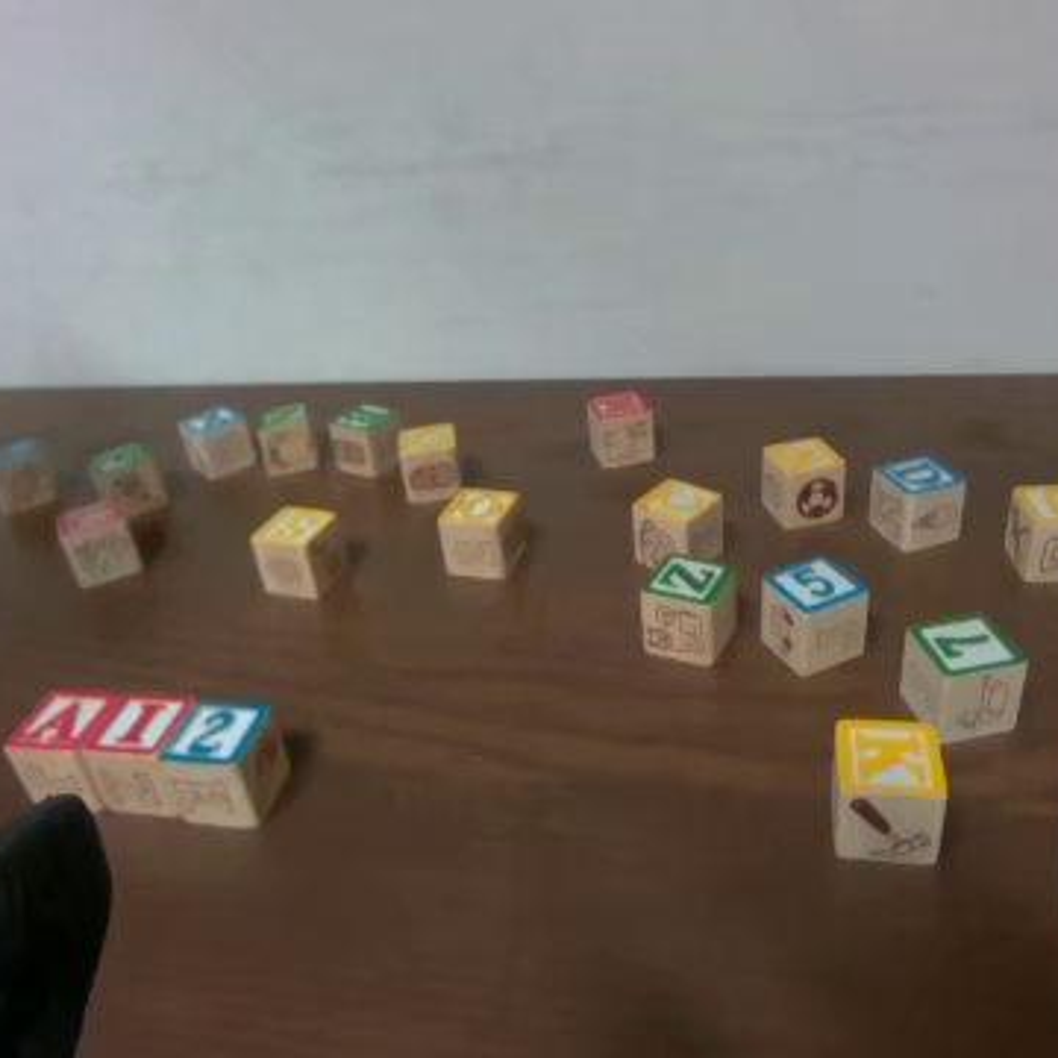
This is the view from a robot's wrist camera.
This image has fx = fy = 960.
estimated width of the block located at (886, 765): 32 millimetres
the block located at (886, 765) camera range: 286 millimetres
the cube located at (815, 603) span across: 38 millimetres
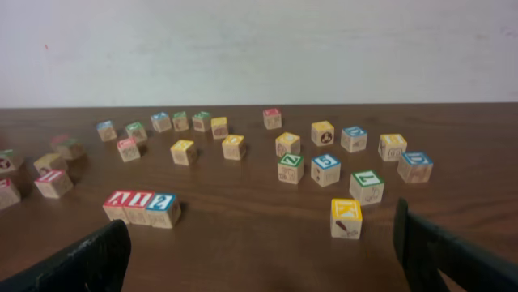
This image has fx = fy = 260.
the cube located at (163, 209) camera range: 313 millimetres
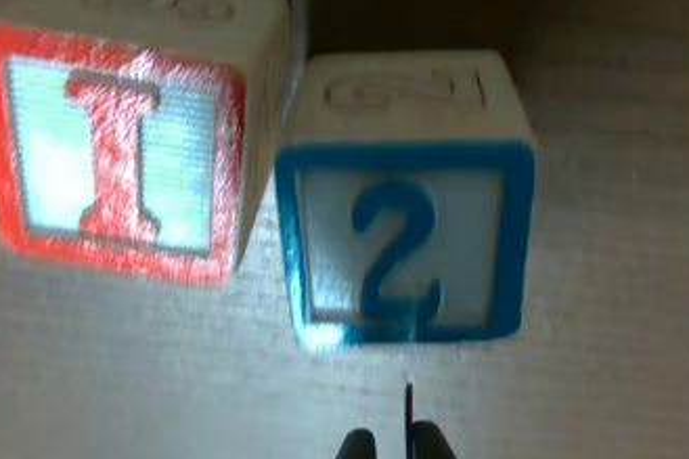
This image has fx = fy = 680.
the block located at (407, 154) camera range: 74 millimetres
